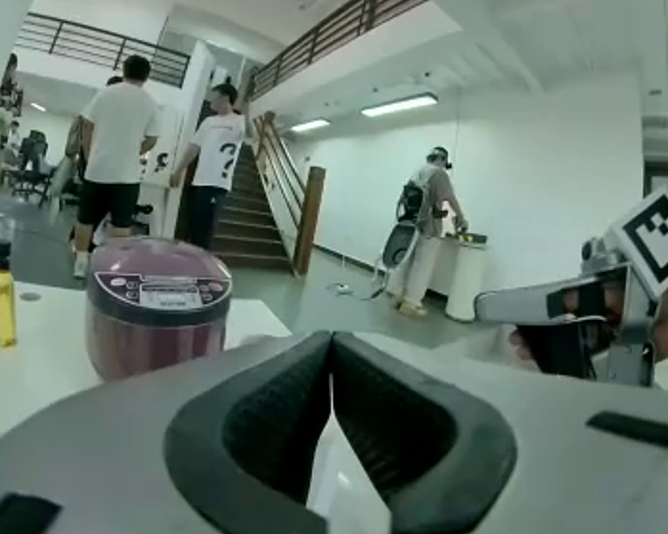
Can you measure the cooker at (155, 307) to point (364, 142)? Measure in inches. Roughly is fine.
around 178 in
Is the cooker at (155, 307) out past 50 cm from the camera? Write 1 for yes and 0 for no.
0
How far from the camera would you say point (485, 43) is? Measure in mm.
around 1662 mm
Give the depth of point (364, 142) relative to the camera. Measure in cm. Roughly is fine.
around 432 cm
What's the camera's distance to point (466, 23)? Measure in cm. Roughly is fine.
around 150 cm
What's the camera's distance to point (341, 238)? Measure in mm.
around 4738 mm
